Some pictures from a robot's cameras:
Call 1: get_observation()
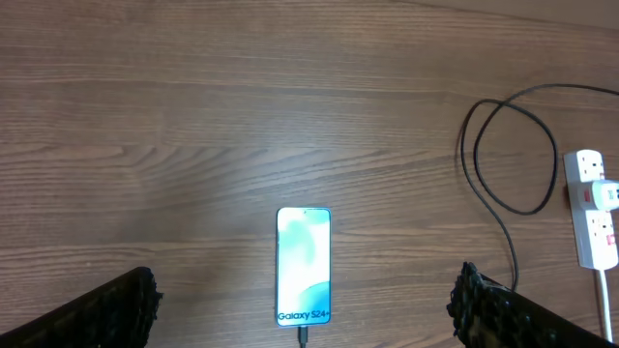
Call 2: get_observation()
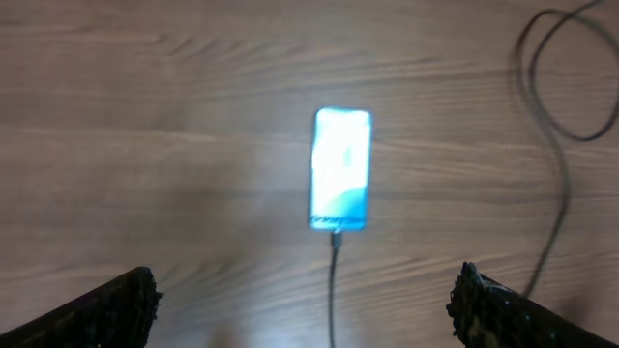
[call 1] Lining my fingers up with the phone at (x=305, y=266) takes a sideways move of 0.7 centimeters left.
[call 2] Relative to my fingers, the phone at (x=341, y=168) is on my right.
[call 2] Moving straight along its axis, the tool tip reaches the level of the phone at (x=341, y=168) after 30.5 centimeters.
